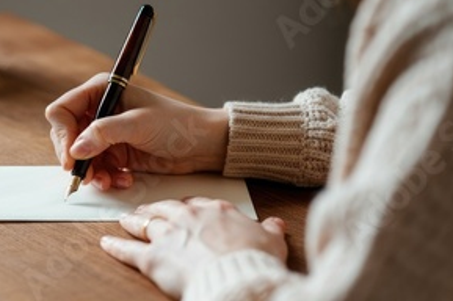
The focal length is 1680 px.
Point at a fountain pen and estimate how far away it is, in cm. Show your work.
Pixel: (118, 80)
Edge pixels: (68, 198), (151, 7)
Span in pixels = √((151 − 68)² + (198 − 7)²) = 208 px
Actual span ≈ 15.4 cm
Distance from the camera = focal length × actual span / span in pixels = 1680 × 15.4 / 208 = 124.4 cm
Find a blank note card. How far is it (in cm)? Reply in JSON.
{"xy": [85, 201], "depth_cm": 118.8}
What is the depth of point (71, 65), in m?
1.515
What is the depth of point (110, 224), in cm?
115.2
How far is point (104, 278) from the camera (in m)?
1.077
